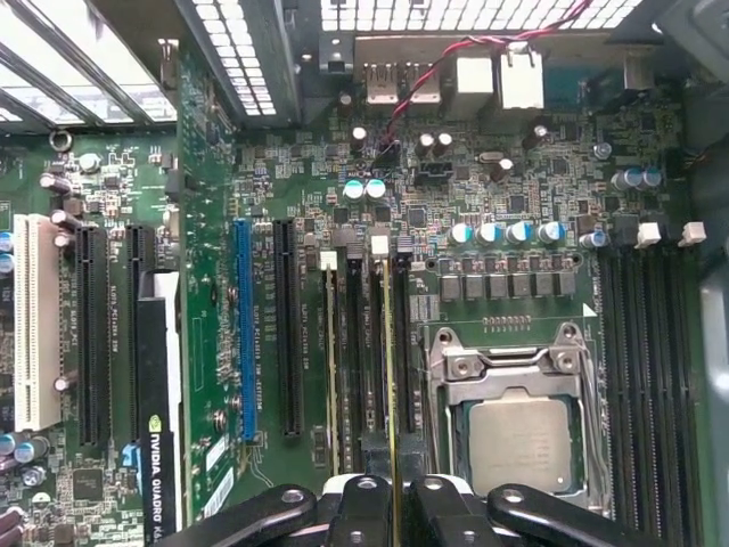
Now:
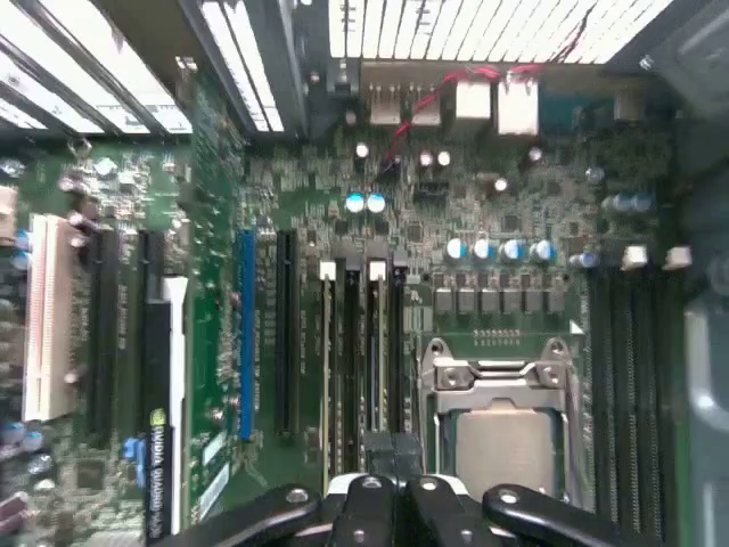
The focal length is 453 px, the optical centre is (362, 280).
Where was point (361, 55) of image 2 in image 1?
[355, 28]
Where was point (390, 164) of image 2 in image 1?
[389, 146]
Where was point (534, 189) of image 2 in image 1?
[540, 167]
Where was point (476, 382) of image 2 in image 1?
[488, 371]
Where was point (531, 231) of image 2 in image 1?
[538, 212]
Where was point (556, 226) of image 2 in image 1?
[564, 205]
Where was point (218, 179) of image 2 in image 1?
[208, 166]
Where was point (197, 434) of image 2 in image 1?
[197, 440]
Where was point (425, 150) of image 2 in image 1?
[425, 131]
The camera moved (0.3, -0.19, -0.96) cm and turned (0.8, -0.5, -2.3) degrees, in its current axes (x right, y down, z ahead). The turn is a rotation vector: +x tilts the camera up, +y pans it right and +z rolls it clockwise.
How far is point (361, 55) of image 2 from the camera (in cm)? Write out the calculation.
Match in image 1: (355, 28)
Lens distortion: small
With the camera's turn undone = (355, 28) rotated by (-0.8, 0.5, 2.3) degrees = (369, 36)
Parallax in y = 36 - 55 = -19 px
Pixels from centre = 36 - 280 = -244 px
Depth = (focal length × move down - pixels from centre × move ahead) / parallax = (453 × (-0.19) - (-244) × (-0.96)) / (-19) = (-86.07 - 234.24) / (-19) = -320.31 / (-19) = 16.9 cm
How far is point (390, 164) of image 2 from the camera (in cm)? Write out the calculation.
Match in image 1: (389, 146)
Lens distortion: small
With the camera's turn undone = (389, 146) rotated by (-0.8, 0.5, 2.3) degrees = (398, 154)
Parallax in y = 154 - 164 = -10 px
Pixels from centre = 154 - 280 = -126 px
Depth = (focal length × move down - pixels from centre × move ahead) / parallax = (453 × (-0.19) - (-126) × (-0.96)) / (-10) = (-86.07 - 120.96) / (-10) = -207.03 / (-10) = 20.7 cm
